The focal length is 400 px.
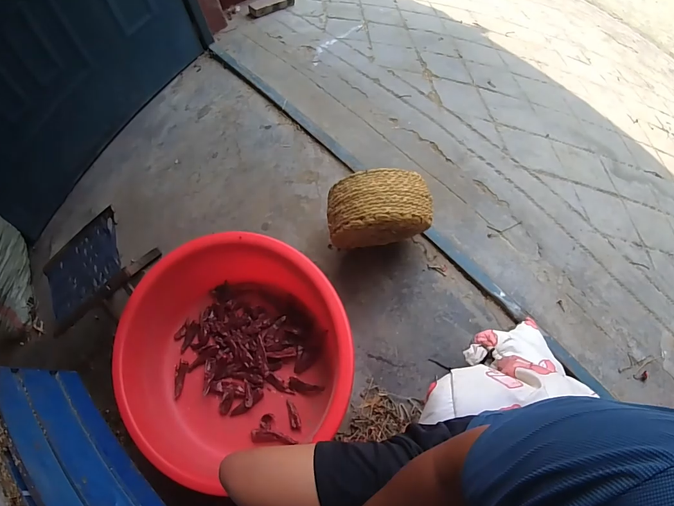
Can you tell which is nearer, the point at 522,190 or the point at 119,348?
the point at 119,348

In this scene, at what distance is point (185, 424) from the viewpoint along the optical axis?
38.76 inches

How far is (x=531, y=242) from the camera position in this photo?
1.108m

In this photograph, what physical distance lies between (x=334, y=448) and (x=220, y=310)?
2.356 ft

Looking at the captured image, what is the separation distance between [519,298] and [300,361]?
2.119ft

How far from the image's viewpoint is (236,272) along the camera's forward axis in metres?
1.106

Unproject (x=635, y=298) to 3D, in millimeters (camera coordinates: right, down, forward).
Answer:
(950, 139, 997)

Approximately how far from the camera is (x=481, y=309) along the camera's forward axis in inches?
41.32

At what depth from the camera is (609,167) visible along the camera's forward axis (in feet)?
4.243

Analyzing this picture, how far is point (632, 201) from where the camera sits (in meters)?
1.225

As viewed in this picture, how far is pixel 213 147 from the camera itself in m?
1.508

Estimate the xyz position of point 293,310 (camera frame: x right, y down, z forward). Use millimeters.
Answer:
(-125, 158, 1097)

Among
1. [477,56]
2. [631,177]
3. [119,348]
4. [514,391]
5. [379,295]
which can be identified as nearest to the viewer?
[514,391]

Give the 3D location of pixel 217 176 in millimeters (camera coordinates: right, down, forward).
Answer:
(-459, -289, 1437)

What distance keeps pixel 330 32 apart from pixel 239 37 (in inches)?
20.22

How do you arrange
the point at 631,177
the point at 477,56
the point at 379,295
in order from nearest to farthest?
the point at 379,295 < the point at 631,177 < the point at 477,56

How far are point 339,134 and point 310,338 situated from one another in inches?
28.49

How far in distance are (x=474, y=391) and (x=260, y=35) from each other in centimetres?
196.1

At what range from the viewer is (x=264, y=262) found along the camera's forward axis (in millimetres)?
1032

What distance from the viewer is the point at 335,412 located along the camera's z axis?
82.1 centimetres

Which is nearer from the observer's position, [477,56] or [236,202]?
[236,202]

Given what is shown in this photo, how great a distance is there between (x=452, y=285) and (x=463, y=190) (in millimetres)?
333
